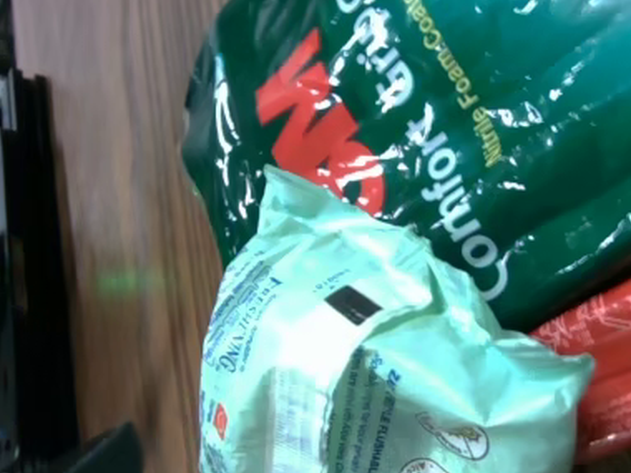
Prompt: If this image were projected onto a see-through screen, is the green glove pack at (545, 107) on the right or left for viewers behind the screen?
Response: left

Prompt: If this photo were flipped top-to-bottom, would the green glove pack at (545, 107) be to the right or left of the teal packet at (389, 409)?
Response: right

